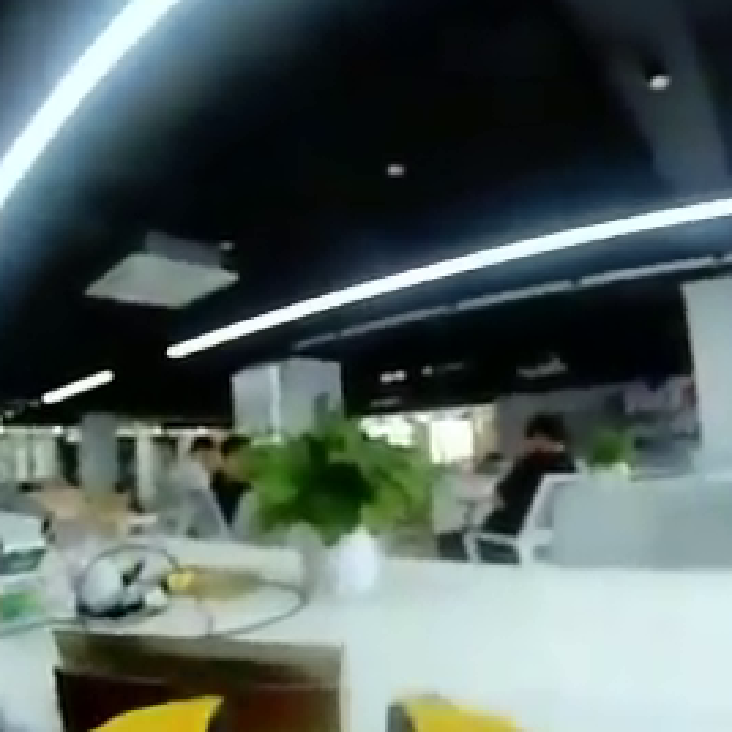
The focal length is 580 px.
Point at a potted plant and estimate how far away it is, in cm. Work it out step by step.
Position in the image: (337, 484)
Edges: (274, 529), (430, 478)
Span in pixels = √((430 − 274)² + (529 − 478)²) = 164 px
True span ≈ 28.9 cm
Depth = focal length × true span / span in pixels = 580 × 28.9 / 164 = 102.2 cm
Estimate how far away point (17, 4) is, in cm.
165.0
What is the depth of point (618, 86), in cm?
226.2
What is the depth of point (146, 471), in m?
5.34
